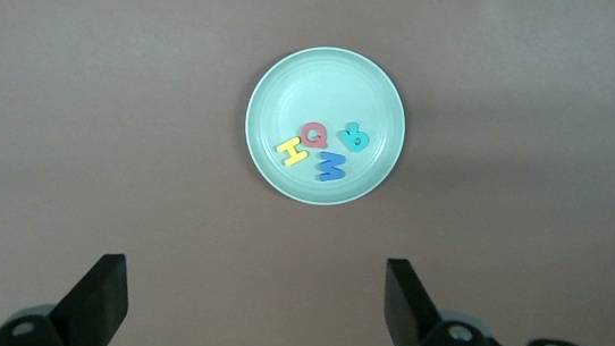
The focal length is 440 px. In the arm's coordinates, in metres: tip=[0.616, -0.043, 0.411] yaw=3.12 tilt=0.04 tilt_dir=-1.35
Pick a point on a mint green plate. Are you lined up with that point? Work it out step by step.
Mint green plate: pixel (330, 86)
Where the gripper would land: (280, 145)
Offset right in the image ≈ 0.066 m
Offset up in the image ≈ 0.074 m
Image right, in the arm's axes = (cos(yaw), sin(yaw)) = (cos(3.12), sin(3.12)) = (-1.000, 0.022)
Image up, in the arm's axes = (-sin(yaw), cos(yaw)) = (-0.022, -1.000)
Move = offset right × image right + offset up × image up = 0.066 × (-1.000, 0.022) + 0.074 × (-0.022, -1.000) = (-0.068, -0.073) m
Target = tip + move = (0.616, -0.043) + (-0.068, -0.073) = (0.548, -0.116) m
Length of the move = √((-0.068)² + (-0.073)²) = 0.100 m
Lined up (within 0.02 m)? 0.100 ≥ 0.02, so no
